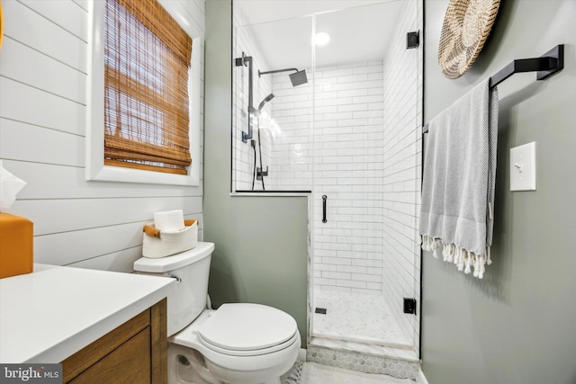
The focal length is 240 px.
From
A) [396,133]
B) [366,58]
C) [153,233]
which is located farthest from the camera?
[366,58]

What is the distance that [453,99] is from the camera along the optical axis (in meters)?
1.12

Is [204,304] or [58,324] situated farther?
[204,304]

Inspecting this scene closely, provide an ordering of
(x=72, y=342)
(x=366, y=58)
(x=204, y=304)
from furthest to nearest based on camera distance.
(x=366, y=58) > (x=204, y=304) > (x=72, y=342)

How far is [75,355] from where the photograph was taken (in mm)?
397

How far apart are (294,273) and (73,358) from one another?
4.34 feet

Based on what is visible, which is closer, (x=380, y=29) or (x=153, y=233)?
(x=153, y=233)

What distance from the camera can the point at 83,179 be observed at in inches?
38.4

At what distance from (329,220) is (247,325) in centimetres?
147

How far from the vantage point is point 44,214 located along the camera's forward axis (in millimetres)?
843

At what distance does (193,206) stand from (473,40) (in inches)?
66.3

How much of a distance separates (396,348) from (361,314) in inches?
18.9

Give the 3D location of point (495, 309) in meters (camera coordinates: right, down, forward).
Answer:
(0.69, 0.39, 0.80)

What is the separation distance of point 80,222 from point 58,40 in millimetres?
686

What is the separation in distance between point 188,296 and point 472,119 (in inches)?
56.6

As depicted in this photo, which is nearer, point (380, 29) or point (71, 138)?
point (71, 138)

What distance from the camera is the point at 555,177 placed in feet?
1.91

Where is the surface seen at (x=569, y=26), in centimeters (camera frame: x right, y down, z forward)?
(64, -38, 55)

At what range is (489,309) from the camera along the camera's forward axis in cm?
84

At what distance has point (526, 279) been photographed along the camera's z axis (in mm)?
676

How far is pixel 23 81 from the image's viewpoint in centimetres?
79

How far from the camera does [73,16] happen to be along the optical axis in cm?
94

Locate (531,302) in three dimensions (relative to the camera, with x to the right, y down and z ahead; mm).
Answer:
(658, 299, 654)
